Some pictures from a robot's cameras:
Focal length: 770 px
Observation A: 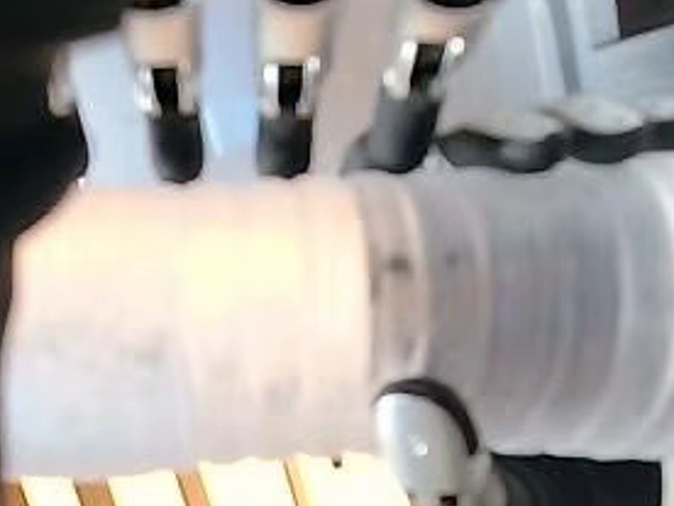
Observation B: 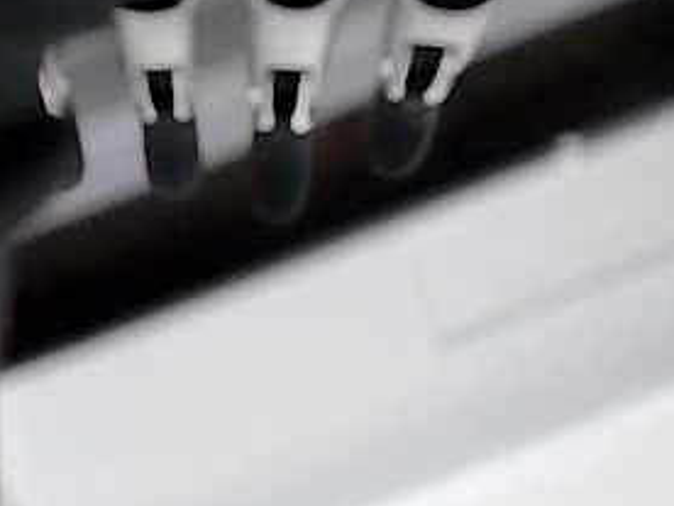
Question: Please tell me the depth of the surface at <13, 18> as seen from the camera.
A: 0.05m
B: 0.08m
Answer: A

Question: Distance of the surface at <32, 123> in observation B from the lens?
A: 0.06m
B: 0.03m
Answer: A

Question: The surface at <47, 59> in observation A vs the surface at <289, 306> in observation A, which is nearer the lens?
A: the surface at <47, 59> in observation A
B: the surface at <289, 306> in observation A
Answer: A

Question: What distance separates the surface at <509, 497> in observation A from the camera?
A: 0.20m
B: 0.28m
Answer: A

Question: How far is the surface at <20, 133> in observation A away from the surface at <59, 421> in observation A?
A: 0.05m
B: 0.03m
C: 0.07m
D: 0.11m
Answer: D

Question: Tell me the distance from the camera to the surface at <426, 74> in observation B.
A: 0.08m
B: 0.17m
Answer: B

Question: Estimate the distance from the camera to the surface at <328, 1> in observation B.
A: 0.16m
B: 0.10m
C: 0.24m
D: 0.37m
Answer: A

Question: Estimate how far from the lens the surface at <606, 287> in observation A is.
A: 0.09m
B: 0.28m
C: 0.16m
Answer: C

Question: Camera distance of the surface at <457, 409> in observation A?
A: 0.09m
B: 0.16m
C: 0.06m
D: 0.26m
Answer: B

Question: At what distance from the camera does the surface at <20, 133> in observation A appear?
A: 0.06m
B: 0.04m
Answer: A

